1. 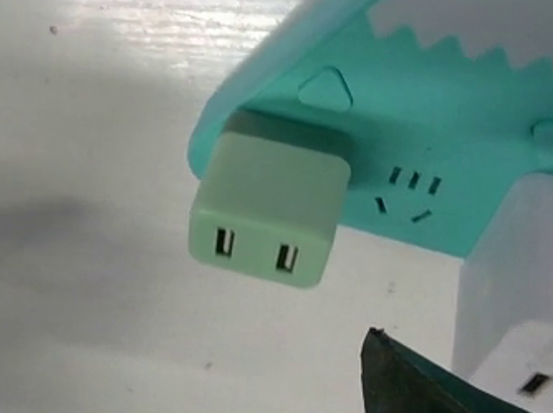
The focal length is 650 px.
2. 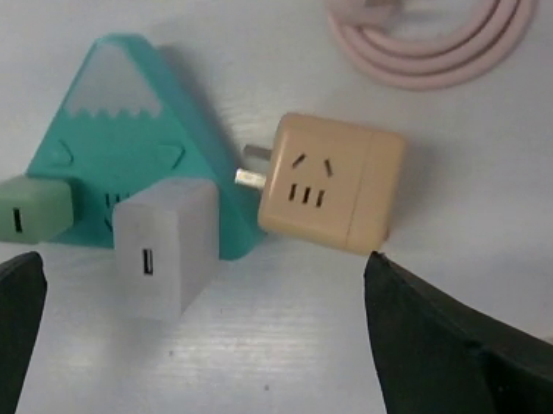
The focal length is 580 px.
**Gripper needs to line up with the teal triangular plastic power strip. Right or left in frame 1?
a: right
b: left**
a

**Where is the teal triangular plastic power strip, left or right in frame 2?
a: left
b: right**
a

